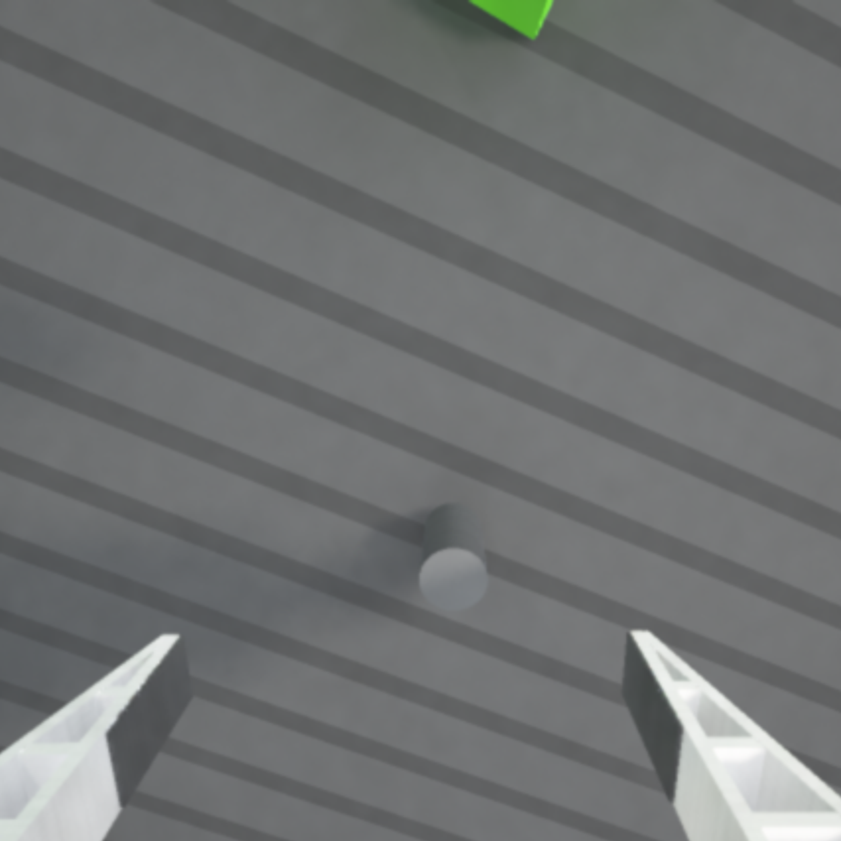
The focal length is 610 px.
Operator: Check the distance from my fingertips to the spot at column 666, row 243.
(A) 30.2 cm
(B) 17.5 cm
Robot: (B)
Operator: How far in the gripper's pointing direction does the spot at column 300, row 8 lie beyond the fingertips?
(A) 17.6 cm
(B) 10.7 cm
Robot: (B)
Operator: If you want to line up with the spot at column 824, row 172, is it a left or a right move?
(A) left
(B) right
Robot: (B)
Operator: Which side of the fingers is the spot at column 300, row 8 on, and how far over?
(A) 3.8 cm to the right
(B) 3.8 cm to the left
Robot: (B)
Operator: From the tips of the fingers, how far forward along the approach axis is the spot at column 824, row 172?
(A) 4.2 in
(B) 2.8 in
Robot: (A)
